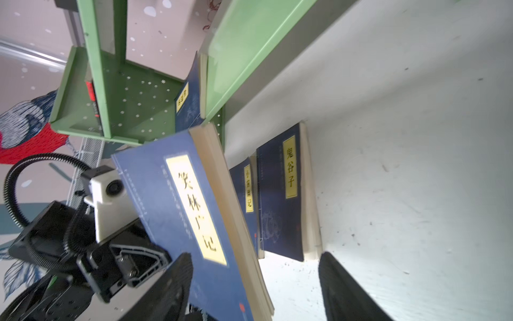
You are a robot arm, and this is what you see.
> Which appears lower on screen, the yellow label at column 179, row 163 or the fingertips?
The fingertips.
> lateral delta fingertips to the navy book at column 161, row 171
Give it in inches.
left 3.1
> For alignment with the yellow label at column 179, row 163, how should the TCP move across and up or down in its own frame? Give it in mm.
left 58 and up 21
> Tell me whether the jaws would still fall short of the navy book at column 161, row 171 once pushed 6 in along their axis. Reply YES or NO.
NO.
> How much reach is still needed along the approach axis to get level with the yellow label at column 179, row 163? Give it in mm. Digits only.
63
